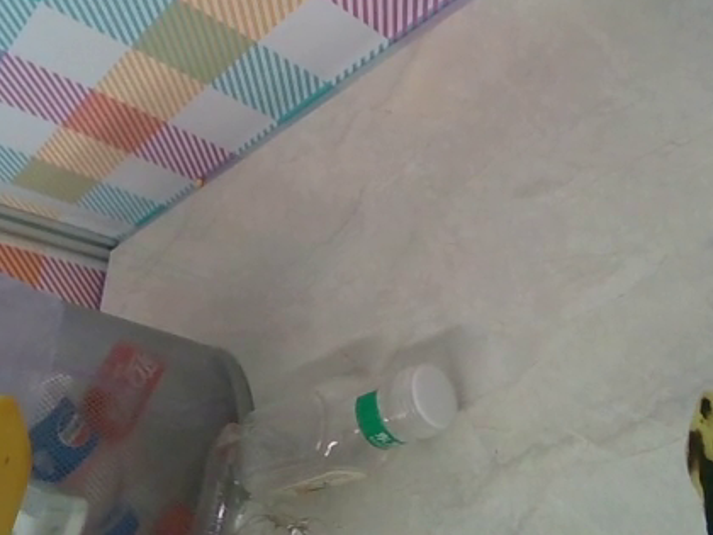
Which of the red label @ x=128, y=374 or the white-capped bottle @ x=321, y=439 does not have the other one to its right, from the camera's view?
The white-capped bottle.
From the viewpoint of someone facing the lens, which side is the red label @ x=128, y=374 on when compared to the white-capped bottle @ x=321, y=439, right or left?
Right.
